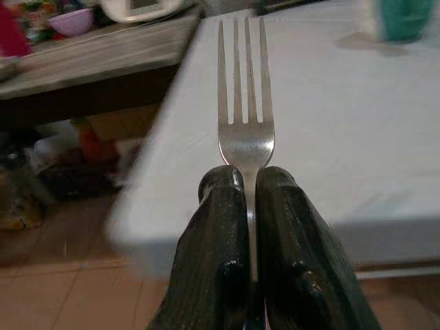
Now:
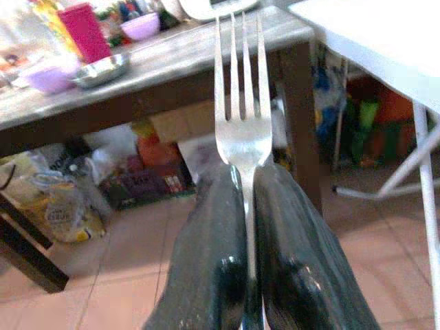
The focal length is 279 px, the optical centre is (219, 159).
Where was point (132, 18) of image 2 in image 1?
[66, 12]
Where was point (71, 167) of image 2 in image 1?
[12, 155]
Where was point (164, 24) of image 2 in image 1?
[101, 21]
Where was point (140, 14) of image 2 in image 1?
[78, 7]
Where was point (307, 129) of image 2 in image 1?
hidden
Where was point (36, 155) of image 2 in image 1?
out of view
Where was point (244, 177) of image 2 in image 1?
moved
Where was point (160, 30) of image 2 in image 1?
[95, 27]
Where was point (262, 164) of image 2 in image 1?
moved
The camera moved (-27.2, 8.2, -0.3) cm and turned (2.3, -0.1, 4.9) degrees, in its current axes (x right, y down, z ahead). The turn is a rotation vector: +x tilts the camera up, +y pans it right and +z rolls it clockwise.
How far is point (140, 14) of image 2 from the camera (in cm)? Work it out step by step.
In image 1: (78, 7)
Lens distortion: small
Without the rotation = (78, 7) rotated by (-2.3, 0.1, -4.9) degrees = (70, 34)
Shift in x = 70 - 140 = -70 px
Pixels from centre = 70 - 219 = -149 px
Depth = (focal length * move right - pixels from centre * move ahead) / shift = (279 * (-27.2) - (-149) * (-0.3)) / (-70) = (-7588.8 - 44.7) / (-70) = -7633.5 / (-70) = 109.0 cm
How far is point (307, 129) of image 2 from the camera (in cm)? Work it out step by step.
In image 1: hidden, so can't triangulate
Estimated depth ~ 68.1 cm
